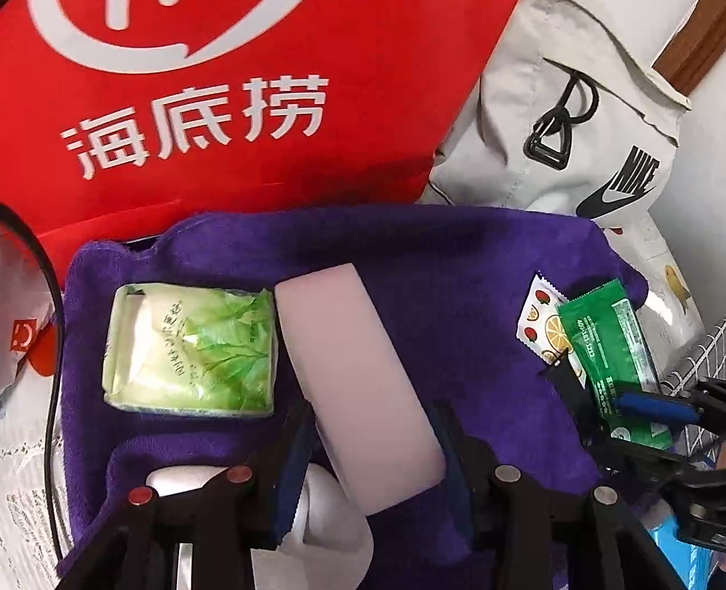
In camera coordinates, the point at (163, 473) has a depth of 10.5 cm.
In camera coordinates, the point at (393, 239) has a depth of 17.6 cm.
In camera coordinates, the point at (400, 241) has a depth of 17.8 cm.
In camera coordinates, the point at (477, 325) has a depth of 18.4 cm.
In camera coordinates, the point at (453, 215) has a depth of 18.0 cm.
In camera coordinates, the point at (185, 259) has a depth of 13.6 cm.
